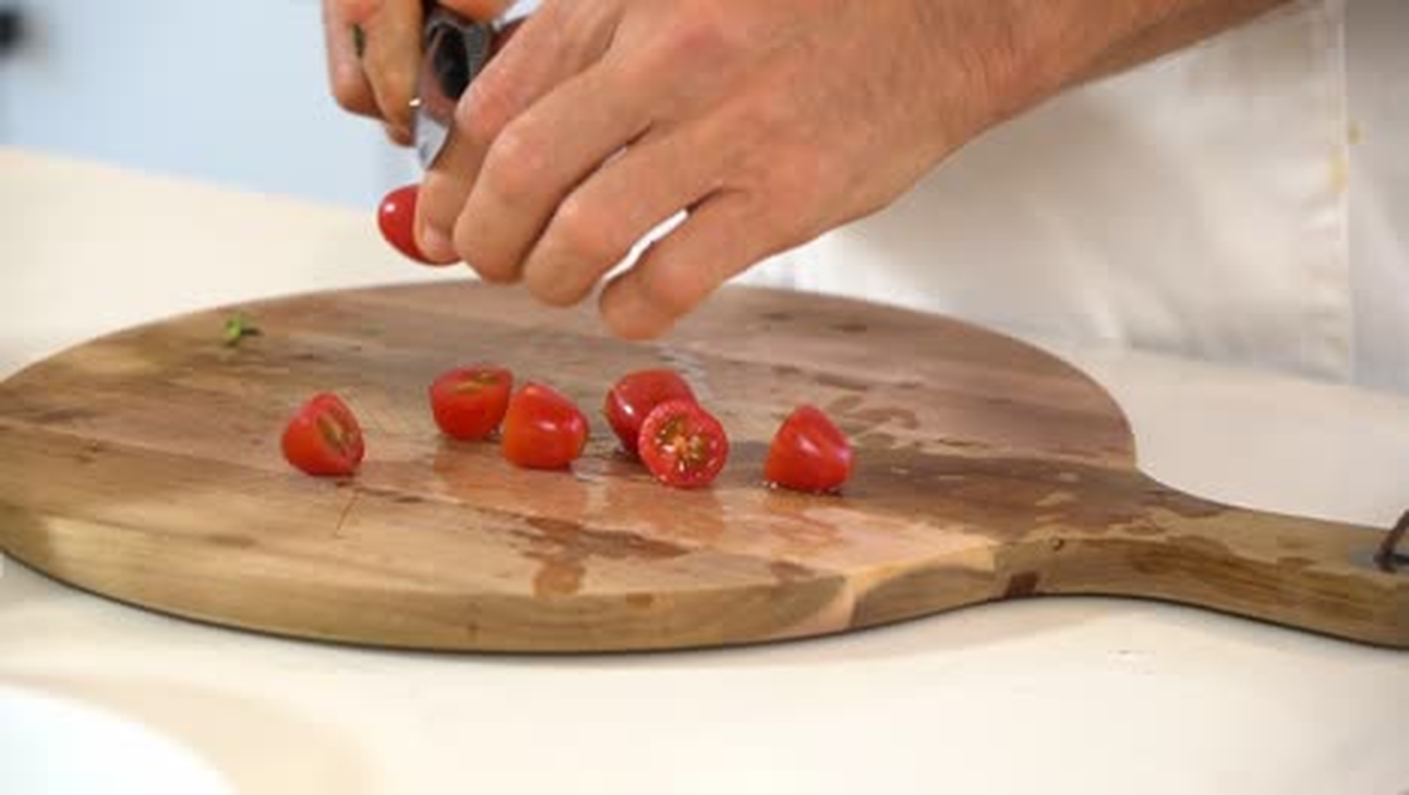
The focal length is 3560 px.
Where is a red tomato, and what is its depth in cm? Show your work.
Position in the image: (642, 402)
Edges: (612, 426), (678, 374)
Apparent size = √((678 − 612)² + (426 − 374)²) = 84 px
Physical size ≈ 2.4 cm
Distance = focal length × physical size / apparent size = 3560 × 2.4 / 84 = 101.7 cm
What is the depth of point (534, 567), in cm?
91.1
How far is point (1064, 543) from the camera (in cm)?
93.8
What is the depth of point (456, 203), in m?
1.038
